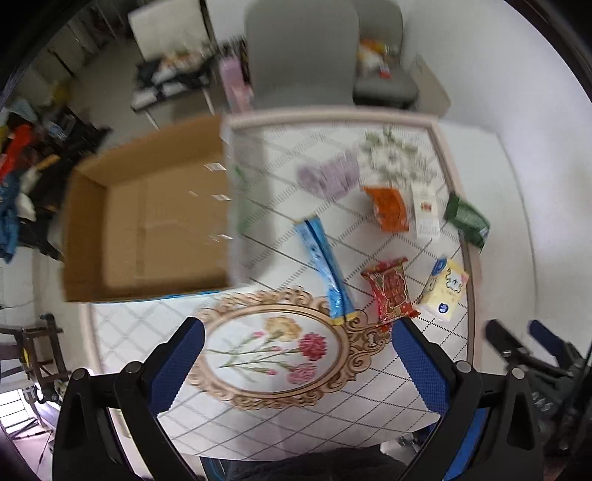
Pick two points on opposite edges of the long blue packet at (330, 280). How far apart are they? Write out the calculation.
True size ~ 16.3 cm
Edge pixels: (305, 218), (346, 318)
Size in the image = sqrt((346 - 305)**2 + (318 - 218)**2) = 108 px
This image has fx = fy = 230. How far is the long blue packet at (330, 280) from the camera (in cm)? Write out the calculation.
Distance from the camera = focal length * true size / size in the image = 230 * 16.3 / 108 = 34.7 cm
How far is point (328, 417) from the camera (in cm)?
31.6
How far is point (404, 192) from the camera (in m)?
0.373
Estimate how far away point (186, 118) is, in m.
1.161
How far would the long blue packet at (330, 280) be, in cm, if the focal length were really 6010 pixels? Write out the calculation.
Distance from the camera = focal length * true size / size in the image = 6010 * 16.3 / 108 = 907.1 cm
